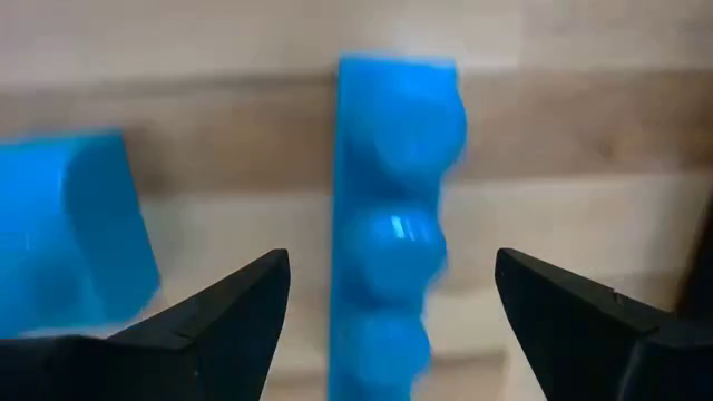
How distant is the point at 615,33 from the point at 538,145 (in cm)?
4.8

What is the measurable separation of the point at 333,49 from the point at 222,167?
5.8 cm

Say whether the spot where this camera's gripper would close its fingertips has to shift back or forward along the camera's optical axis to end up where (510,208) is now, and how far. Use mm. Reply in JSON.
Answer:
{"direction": "forward", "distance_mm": 45}

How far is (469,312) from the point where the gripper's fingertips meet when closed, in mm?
81

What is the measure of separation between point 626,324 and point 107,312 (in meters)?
0.133

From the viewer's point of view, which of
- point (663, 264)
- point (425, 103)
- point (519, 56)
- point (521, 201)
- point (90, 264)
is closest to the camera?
point (425, 103)

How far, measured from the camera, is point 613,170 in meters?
0.154

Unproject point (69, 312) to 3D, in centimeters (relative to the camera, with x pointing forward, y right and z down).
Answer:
(10.2, -8.3, 3.2)

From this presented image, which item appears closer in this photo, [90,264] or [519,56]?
[90,264]

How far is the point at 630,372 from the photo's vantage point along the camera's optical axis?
6.1 cm

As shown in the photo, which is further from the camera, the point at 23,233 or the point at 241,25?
the point at 241,25

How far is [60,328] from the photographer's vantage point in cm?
10.4

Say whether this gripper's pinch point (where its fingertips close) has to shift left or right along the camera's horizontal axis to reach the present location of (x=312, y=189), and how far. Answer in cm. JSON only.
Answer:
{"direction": "left", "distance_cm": 3.0}

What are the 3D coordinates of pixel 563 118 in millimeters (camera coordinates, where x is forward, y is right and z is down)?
(143, 79, -33)

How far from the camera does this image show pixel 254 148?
0.434 feet

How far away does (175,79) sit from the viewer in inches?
4.76

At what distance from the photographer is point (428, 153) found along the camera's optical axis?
0.077 m

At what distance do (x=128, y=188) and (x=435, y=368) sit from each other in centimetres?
15.8

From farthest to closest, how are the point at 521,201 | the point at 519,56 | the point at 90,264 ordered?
the point at 521,201
the point at 519,56
the point at 90,264

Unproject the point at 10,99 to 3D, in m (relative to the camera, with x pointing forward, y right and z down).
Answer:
(0.117, -0.115, -0.033)

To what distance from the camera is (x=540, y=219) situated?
6.22 inches

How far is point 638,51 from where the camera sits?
13.7cm

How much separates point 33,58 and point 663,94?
0.746 ft

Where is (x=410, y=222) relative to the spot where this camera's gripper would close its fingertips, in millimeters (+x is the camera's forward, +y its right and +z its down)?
(-25, 0, -14)

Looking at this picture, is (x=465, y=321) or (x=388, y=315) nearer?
(x=388, y=315)

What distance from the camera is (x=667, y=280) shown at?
0.180m

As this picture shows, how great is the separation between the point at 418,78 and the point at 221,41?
2.97 inches
